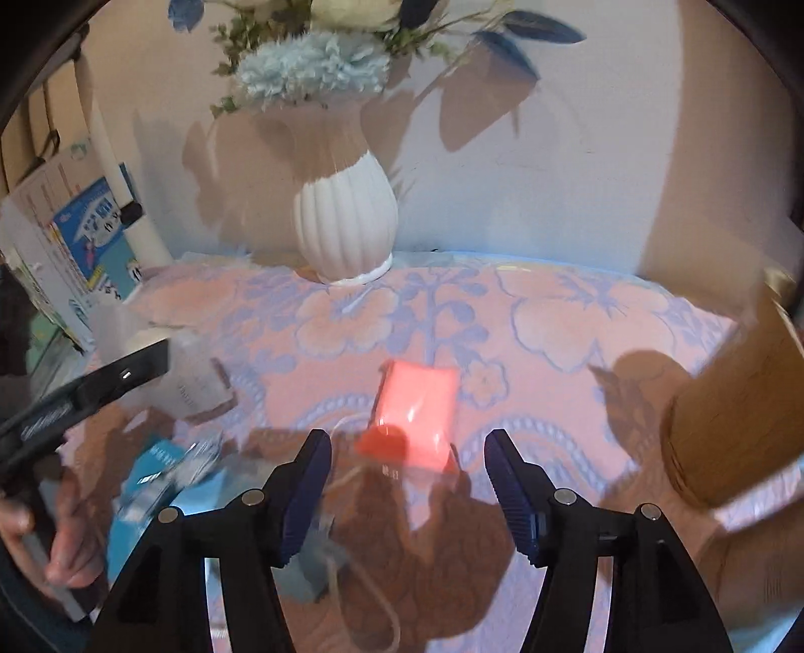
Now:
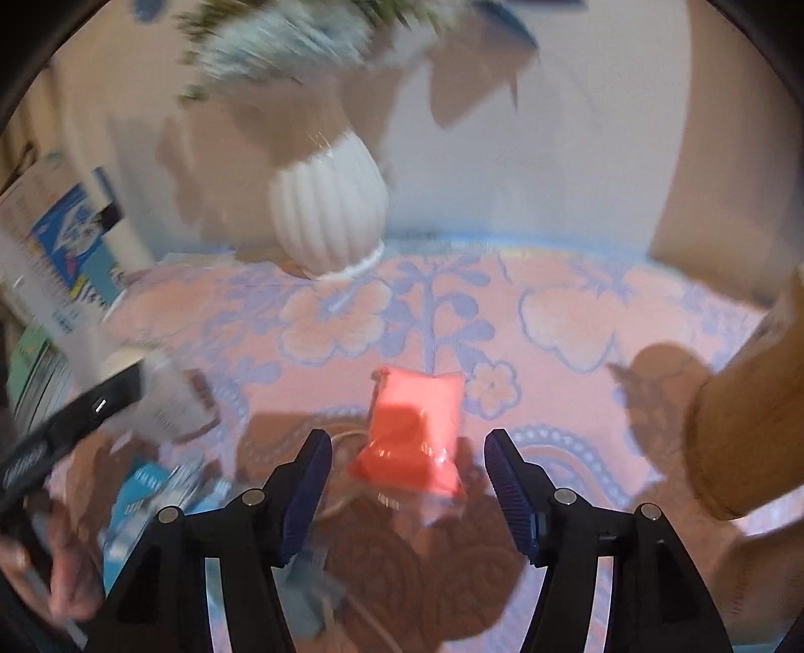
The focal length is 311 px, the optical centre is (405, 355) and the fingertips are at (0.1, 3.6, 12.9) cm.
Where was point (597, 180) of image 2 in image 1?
[588, 200]
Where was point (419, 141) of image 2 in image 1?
[429, 162]
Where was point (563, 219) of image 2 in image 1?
[556, 237]
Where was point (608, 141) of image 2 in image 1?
[599, 164]
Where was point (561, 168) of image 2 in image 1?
[555, 190]
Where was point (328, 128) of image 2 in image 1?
[349, 148]
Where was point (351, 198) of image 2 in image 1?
[366, 212]
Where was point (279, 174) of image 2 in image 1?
[301, 187]
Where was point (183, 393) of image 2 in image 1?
[205, 370]
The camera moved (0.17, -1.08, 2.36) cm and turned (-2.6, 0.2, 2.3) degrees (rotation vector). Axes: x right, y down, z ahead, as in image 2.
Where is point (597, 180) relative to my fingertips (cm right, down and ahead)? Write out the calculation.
Match in image 1: (588, 200)
Lens distortion: too large to triangulate
Depth by eye ≈ 19.0 cm
Right of the camera ≈ 15.9 cm
Down from the camera ≈ -14.5 cm
Offset = (right, down, depth) - fingertips = (15.9, -14.5, 19.0) - (0.1, 3.6, 12.9) = (15.8, -18.1, 6.1) cm
Would closing now pinch that exact spot? no
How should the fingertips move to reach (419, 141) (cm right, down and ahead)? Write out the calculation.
Match in image 1: (429, 162)
Lens distortion: too large to triangulate
Depth by eye ≈ 20.4 cm
Right of the camera ≈ 1.2 cm
Down from the camera ≈ -17.0 cm
Offset = (right, down, depth) - fingertips = (1.2, -17.0, 20.4) - (0.1, 3.6, 12.9) = (1.1, -20.6, 7.5) cm
Would closing now pinch that exact spot? no
